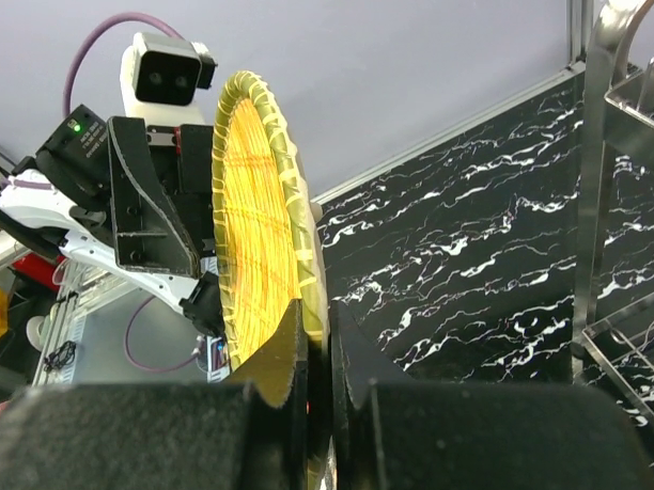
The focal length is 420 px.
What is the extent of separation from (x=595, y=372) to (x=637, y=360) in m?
0.044

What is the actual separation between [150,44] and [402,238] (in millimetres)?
503

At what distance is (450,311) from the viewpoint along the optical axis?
0.589 metres

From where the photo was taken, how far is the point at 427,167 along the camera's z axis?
0.778m

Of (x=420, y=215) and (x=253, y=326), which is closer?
(x=253, y=326)

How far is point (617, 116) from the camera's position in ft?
0.732

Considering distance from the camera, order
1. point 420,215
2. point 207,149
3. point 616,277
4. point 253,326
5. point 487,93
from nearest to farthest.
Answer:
point 253,326 → point 207,149 → point 616,277 → point 420,215 → point 487,93

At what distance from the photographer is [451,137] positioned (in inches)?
31.49

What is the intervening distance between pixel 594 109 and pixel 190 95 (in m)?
0.272

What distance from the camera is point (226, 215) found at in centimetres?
24.1

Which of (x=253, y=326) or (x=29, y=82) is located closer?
(x=253, y=326)

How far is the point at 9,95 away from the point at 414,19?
0.675 m

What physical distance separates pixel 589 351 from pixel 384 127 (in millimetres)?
569

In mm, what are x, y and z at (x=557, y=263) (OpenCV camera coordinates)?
(312, 25, 564)

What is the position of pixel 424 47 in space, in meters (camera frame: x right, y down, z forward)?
(0.175, -0.354, 0.751)

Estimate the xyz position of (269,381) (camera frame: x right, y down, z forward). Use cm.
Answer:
(-1.0, 2.5, 7.6)

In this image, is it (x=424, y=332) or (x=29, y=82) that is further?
(x=29, y=82)

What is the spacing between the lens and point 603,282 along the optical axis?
0.523 meters

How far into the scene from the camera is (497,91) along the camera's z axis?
850 mm

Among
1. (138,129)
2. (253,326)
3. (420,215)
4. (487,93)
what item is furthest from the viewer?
(487,93)

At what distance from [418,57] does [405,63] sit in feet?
0.082

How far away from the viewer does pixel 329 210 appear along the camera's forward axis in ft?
2.694

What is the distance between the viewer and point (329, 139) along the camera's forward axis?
2.775 feet
